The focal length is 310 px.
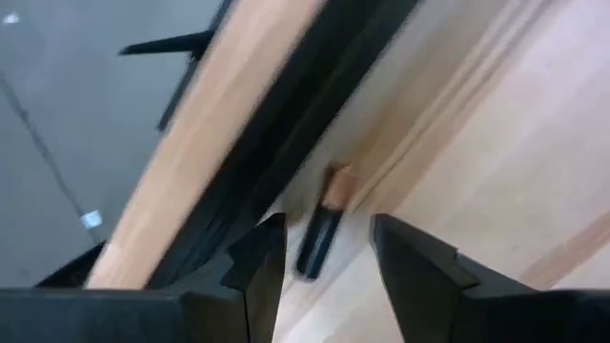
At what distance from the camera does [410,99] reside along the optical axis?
9.2cm

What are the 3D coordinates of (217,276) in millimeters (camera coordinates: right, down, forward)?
(-18, 20, 61)

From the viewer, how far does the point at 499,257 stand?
0.331 ft

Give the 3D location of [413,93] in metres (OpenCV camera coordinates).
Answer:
(0.032, -0.024, 0.091)

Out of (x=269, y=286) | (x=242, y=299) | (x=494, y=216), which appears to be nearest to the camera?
(x=242, y=299)

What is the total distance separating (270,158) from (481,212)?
6.9 cm

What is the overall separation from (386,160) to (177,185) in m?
0.068

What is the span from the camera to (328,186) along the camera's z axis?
10.2 centimetres

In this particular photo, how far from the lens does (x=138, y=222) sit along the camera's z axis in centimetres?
10.8

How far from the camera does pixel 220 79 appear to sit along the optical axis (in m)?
0.087

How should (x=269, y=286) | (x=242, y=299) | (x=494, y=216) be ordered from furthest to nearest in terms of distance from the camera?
1. (x=494, y=216)
2. (x=269, y=286)
3. (x=242, y=299)

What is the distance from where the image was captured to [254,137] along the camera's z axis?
0.090 meters

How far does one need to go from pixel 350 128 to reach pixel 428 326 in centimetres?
5.8

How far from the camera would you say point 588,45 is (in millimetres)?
81

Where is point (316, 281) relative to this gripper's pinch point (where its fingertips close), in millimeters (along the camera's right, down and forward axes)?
(-6, 21, 5)

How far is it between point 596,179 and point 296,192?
90mm

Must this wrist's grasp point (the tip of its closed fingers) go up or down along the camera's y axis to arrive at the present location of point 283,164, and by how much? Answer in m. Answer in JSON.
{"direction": "up", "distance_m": 0.022}

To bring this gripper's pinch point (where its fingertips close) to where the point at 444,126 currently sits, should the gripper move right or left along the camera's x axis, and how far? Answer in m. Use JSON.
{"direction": "right", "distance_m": 0.031}

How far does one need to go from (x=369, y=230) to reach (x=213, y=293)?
0.209 feet

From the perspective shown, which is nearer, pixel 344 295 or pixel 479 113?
pixel 479 113

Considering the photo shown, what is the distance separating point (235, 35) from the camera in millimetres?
84

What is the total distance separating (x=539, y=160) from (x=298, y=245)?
8.1 cm

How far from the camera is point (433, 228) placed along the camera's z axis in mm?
102

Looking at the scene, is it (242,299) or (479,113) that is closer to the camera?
(242,299)

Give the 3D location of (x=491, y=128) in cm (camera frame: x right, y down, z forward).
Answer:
(5.5, -1.4, 9.1)

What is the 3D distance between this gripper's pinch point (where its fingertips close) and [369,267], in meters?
0.019

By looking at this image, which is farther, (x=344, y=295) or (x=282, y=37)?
(x=344, y=295)
